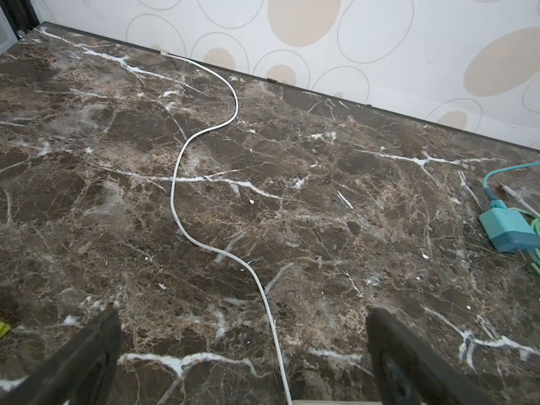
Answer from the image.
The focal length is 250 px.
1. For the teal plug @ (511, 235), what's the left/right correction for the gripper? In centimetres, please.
The lateral shift required before the jaws line up with the teal plug @ (511, 235) is 32.3 cm right.
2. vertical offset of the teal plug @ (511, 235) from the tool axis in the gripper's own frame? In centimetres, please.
The gripper's vertical error to the teal plug @ (511, 235), expressed in its own frame, is 9.7 cm down.
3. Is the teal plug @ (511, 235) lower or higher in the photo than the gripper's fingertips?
In the photo, the teal plug @ (511, 235) appears higher than the gripper's fingertips.
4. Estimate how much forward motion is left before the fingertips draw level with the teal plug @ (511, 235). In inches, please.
Along where the gripper points, the separation between its tips and the teal plug @ (511, 235) is 6.8 in.
